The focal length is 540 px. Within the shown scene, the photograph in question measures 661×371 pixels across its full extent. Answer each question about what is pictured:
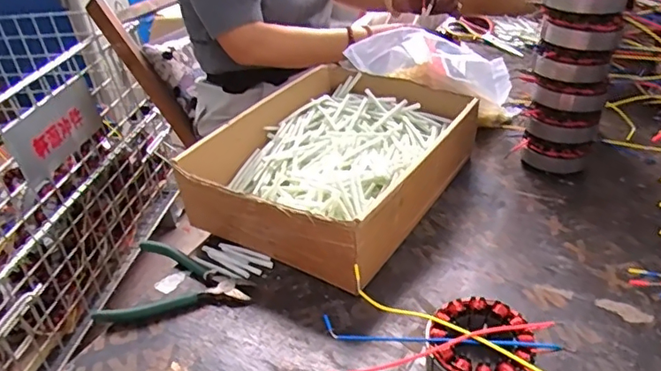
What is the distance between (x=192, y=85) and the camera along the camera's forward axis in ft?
3.80

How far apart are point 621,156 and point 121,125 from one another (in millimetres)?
1063

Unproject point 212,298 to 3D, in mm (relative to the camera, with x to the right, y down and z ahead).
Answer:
(-116, 111, 528)

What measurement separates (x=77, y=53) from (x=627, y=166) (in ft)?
3.46

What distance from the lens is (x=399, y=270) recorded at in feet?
1.83

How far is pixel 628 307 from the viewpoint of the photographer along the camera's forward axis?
49.8 centimetres

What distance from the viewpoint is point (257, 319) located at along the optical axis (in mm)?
511

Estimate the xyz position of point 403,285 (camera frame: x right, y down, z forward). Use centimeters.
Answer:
(7.3, 10.1, 53.8)

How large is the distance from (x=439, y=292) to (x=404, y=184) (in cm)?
11.3

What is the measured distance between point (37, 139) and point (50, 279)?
0.893 ft

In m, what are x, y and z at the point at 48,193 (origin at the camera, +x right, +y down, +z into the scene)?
(-0.528, 0.014, 1.004)

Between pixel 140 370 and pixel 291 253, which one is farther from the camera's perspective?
pixel 291 253

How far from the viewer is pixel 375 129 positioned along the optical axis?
0.70m

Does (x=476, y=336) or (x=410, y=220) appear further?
(x=410, y=220)

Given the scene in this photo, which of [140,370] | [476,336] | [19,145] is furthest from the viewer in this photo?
[19,145]

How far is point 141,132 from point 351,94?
2.474 feet

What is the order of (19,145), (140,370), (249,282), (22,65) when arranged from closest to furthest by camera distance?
(140,370), (249,282), (19,145), (22,65)

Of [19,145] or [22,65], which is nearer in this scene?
[19,145]

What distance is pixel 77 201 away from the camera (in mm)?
1079

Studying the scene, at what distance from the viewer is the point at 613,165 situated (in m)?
0.69

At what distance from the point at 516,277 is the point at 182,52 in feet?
2.92

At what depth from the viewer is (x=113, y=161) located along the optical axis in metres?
1.21

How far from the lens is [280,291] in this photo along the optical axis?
541 mm
